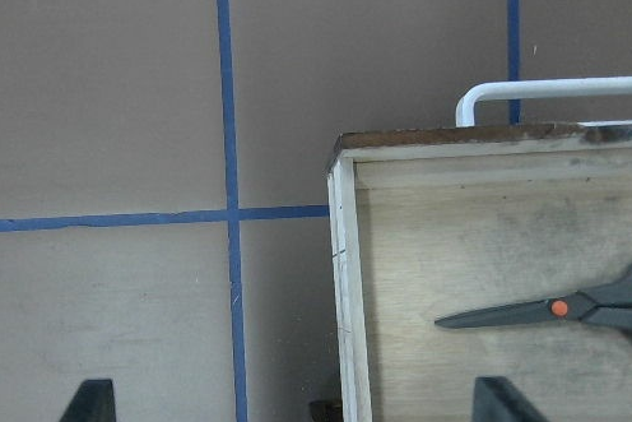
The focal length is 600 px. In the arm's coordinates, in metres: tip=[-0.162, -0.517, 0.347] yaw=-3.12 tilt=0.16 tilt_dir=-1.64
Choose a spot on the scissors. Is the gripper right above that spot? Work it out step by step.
Scissors: pixel (618, 304)
Going straight down, the gripper lands at: (268, 264)
Gap right in the image ≈ 0.226 m
Gap up in the image ≈ -0.018 m
Image right, in the arm's axes = (cos(yaw), sin(yaw)) = (cos(-3.12), sin(-3.12)) = (-1.000, -0.022)
Image up, in the arm's axes = (-sin(yaw), cos(yaw)) = (0.022, -1.000)
Move = gap right × image right + gap up × image up = 0.226 × (-1.000, -0.022) + (-0.018) × (0.022, -1.000) = (-0.226, 0.013) m
Goal = tip + move = (-0.162, -0.517) + (-0.226, 0.013) = (-0.388, -0.504) m
Distance to move = √((-0.226)² + 0.013²) = 0.226 m
Lined up (within 0.02 m)? 0.226 ≥ 0.02, so no
